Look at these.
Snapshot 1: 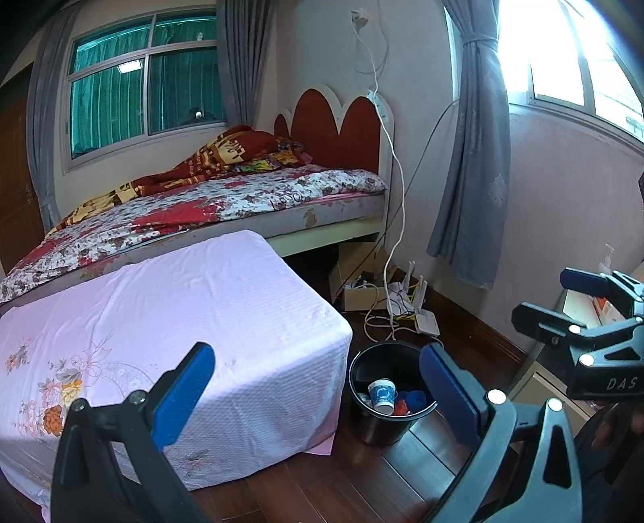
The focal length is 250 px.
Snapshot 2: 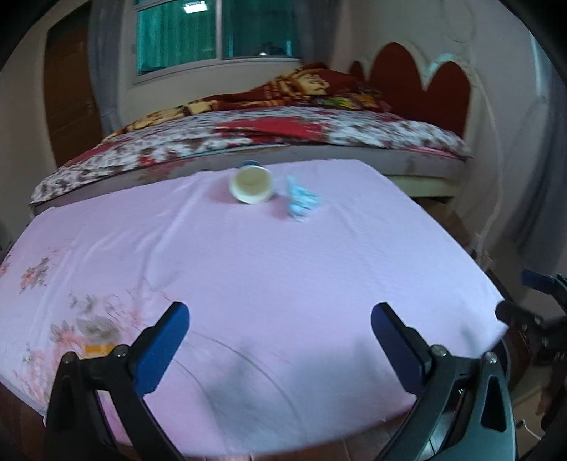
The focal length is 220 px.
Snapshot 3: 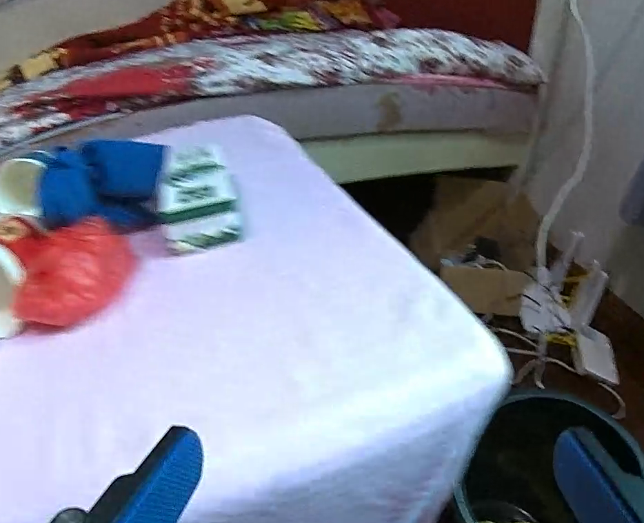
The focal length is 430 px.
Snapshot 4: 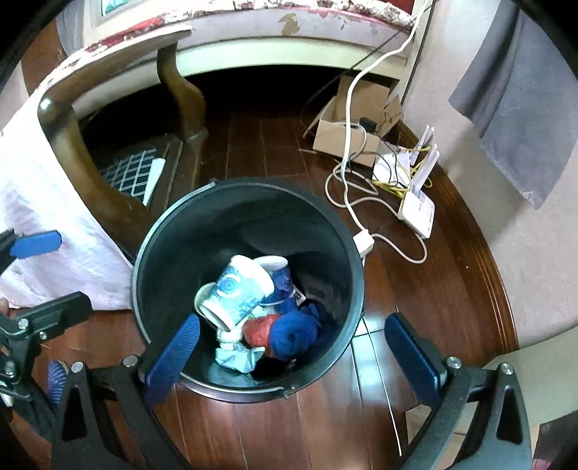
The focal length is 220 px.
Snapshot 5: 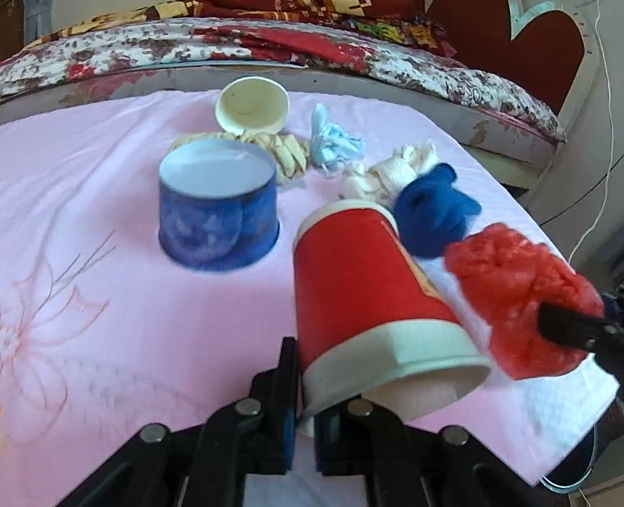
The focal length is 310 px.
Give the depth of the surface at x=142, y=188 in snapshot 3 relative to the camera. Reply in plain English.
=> It's 313 mm away.
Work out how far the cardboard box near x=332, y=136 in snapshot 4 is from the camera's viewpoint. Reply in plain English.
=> Around 605 mm.
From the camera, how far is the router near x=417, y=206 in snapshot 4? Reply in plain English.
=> Looks like 532 mm.
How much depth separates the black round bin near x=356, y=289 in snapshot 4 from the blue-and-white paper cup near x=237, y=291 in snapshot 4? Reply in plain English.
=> My estimate is 64 mm.
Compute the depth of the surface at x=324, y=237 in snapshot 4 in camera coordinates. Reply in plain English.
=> Approximately 260 mm.
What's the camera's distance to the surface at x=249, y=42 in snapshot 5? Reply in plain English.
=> It's about 430 mm away.
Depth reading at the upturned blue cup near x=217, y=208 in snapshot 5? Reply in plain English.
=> 149 mm, roughly.
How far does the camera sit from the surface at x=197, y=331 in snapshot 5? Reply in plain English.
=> 147 mm or so.
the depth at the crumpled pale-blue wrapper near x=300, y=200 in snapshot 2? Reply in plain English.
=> It's roughly 337 mm from the lens.
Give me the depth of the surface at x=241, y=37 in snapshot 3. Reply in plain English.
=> 1176 mm from the camera.
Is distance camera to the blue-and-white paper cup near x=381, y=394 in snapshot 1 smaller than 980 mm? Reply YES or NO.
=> YES
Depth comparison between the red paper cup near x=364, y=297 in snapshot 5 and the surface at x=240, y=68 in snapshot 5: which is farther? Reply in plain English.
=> The surface at x=240, y=68 in snapshot 5 is further.
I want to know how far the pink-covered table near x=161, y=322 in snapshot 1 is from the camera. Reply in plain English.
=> Maybe 407 mm.
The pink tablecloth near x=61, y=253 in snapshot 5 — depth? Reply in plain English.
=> I'd say 159 mm.
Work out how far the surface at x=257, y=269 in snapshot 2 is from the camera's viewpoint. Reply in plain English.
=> The camera is 260 mm from the surface at x=257, y=269 in snapshot 2.
